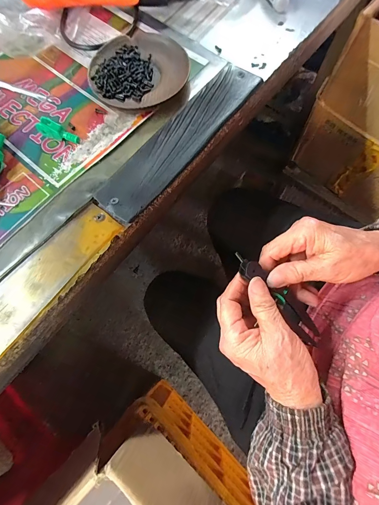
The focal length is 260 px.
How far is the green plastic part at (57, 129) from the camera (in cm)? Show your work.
Opposite edges: (39, 120), (78, 143)
Actual span ~ 5.0 cm
Apparent span = sqrt((78 - 39)**2 + (143 - 120)**2) = 45 px
Distance from the camera = focal length * actual span / apparent span = 260 * 5.0 / 45 = 28.9 cm
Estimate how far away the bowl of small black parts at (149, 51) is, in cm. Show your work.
Opposite edges: (87, 71), (189, 71)
Actual span ~ 12.1 cm
Apparent span = 189 - 87 = 102 px
Distance from the camera = focal length * actual span / apparent span = 260 * 12.1 / 102 = 30.8 cm
